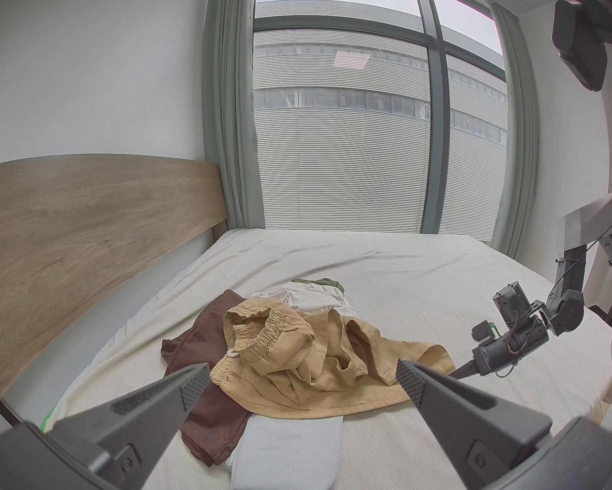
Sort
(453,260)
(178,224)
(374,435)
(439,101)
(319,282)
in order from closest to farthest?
1. (374,435)
2. (319,282)
3. (178,224)
4. (453,260)
5. (439,101)

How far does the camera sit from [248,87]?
1.090 m

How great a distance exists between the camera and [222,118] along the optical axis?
1147 millimetres

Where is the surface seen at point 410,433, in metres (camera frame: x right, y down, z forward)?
(0.176, 0.302, 0.220)

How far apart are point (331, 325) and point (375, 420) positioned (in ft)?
0.622

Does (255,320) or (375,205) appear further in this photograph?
(375,205)

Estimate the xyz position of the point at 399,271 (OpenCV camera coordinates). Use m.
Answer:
(0.390, 0.106, 0.790)

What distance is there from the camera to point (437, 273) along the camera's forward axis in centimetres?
77.4

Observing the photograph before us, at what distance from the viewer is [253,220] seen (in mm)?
1410

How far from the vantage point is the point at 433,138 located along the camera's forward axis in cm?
135.0

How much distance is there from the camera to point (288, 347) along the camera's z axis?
287mm

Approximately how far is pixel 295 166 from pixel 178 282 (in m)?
1.124

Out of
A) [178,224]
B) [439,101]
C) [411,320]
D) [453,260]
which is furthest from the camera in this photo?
[439,101]

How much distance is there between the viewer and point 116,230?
0.455 meters

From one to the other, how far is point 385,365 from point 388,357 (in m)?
0.018

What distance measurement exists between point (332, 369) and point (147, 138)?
3.376ft

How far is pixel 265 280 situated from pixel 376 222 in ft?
3.777

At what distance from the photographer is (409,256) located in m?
0.951

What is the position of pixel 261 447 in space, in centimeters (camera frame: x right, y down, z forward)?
(-6.0, 27.6, 18.9)

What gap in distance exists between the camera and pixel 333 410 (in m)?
0.269

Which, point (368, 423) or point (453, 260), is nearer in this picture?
point (368, 423)

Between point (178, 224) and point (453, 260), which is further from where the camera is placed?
point (453, 260)

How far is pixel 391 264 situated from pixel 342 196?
0.794 metres
